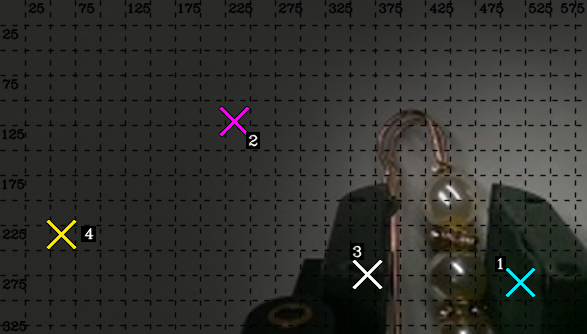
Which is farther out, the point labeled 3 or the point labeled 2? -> point labeled 2
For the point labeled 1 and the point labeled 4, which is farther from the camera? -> point labeled 4
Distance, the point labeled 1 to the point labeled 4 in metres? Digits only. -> 0.101
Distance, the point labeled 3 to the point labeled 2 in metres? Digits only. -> 0.068
